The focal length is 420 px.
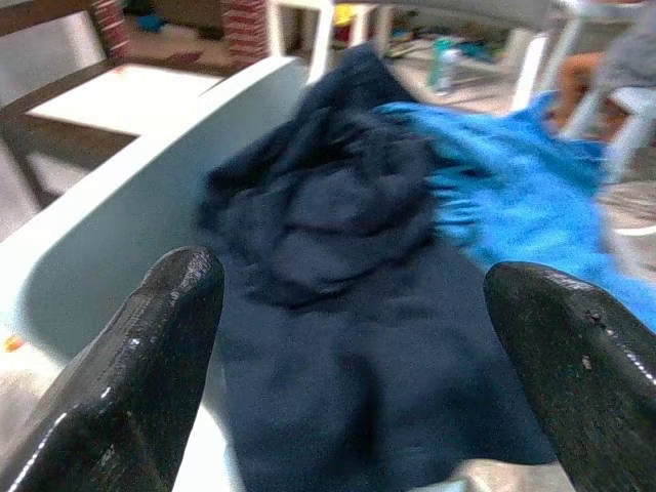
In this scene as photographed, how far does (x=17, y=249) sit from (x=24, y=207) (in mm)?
1016

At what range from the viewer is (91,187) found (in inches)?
10.63

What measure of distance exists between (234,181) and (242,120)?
0.11 metres

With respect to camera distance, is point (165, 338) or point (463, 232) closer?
point (165, 338)

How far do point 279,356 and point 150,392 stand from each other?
0.16m

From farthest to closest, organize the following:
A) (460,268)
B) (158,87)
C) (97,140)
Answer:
(158,87)
(97,140)
(460,268)

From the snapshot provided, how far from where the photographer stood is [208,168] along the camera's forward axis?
1.126 ft

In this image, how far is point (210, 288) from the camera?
0.288ft

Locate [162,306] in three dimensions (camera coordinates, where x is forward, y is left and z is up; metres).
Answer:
(0.070, 0.028, -0.010)

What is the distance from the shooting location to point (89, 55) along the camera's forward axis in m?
1.08

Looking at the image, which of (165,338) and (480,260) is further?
(480,260)

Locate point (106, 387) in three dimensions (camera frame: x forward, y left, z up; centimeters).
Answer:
(5.6, 3.1, -1.9)

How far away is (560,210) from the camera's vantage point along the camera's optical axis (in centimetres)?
26.8

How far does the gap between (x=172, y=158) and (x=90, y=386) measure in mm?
279

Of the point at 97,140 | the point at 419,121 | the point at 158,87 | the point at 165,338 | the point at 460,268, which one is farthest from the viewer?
the point at 158,87

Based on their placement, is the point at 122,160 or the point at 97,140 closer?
the point at 122,160

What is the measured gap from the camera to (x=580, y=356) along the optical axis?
0.225 ft

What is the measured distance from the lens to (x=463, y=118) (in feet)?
0.98

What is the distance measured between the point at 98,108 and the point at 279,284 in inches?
31.48

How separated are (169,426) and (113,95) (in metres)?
0.98

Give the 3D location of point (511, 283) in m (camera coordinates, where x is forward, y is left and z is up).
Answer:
(0.092, -0.040, -0.009)

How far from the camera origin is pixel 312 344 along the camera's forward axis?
22.1 centimetres

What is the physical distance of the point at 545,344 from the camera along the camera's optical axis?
79 millimetres
